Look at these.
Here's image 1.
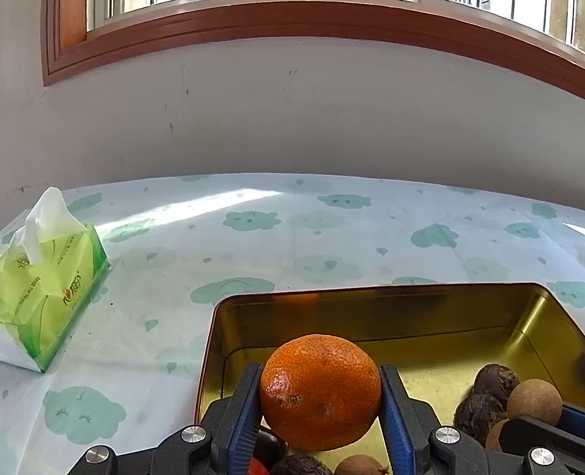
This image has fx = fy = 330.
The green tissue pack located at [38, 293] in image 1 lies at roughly 195 millimeters from the camera.
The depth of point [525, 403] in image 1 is 94 millimeters.
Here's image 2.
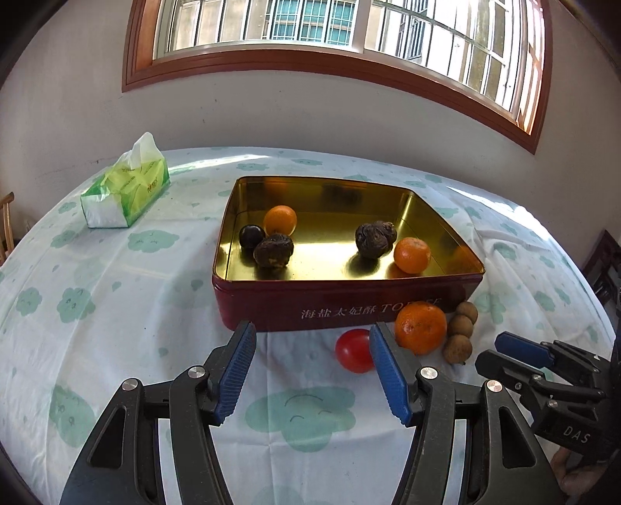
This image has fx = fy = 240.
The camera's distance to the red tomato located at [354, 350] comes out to 141 millimeters.
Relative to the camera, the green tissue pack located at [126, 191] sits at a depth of 225 millimeters.
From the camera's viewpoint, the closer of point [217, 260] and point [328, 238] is point [217, 260].
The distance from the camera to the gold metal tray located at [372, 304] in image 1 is 198 millimeters.
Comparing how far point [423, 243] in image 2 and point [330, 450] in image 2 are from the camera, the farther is point [423, 243] in image 2.
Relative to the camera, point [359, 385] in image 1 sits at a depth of 94 millimeters.
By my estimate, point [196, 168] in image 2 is 408 millimeters from the camera.
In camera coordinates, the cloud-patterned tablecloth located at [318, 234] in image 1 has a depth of 344 millimeters.
